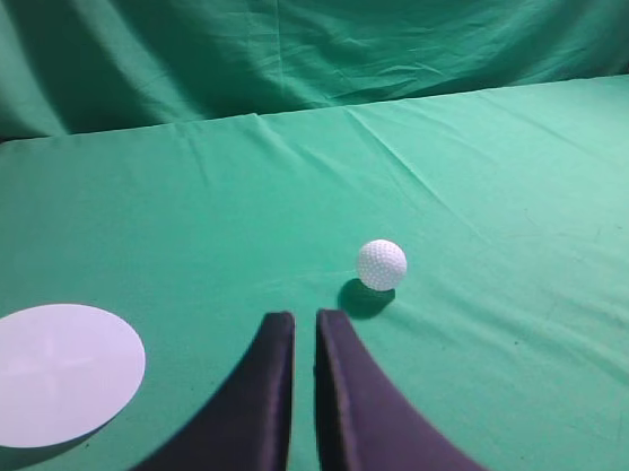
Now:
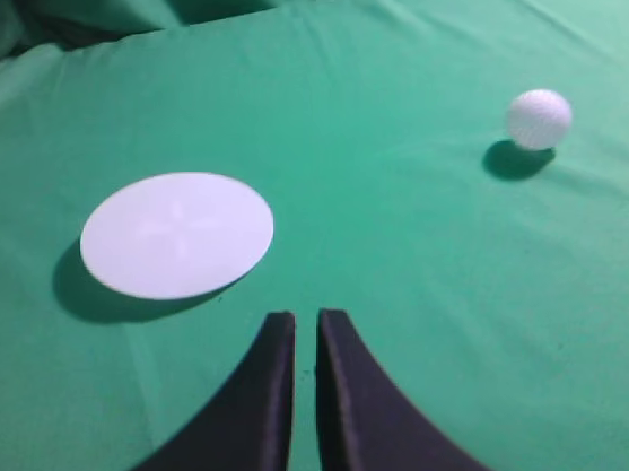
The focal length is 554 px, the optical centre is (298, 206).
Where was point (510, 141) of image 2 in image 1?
[360, 281]
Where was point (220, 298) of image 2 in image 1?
[87, 444]
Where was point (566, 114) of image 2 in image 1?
[402, 262]
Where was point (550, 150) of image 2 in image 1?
[391, 291]
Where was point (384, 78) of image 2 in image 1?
[258, 208]
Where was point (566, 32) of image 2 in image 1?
[411, 175]
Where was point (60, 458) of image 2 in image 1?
out of view
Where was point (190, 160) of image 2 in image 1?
[66, 288]
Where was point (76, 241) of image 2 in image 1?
out of view
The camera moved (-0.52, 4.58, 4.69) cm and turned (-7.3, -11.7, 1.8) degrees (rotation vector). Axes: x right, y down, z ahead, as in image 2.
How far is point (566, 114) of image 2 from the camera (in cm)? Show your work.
Match in image 1: (402, 262)
Lens distortion: small
Without the rotation = (402, 262) rotated by (7.3, 11.7, -1.8) degrees = (526, 187)
Shift in y = 187 - 114 = 73 px
Pixels from centre = 187 - 206 = -19 px
Depth = (focal length * move down - pixels from centre * move ahead) / shift = (554 * 4.58 - (-19) * 4.69) / 73 = (2537.32 - (-89.11)) / 73 = 2626.43 / 73 = 36.0 cm
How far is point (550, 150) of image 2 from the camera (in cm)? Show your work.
Match in image 1: (391, 291)
Lens distortion: small
Without the rotation = (391, 291) rotated by (7.3, 11.7, -1.8) degrees = (513, 217)
Shift in y = 217 - 150 = 67 px
Pixels from centre = 217 - 206 = 11 px
Depth = (focal length * move down - pixels from centre * move ahead) / shift = (554 * 4.58 - 11 * 4.69) / 67 = (2537.32 - 51.59) / 67 = 2485.73 / 67 = 37.1 cm
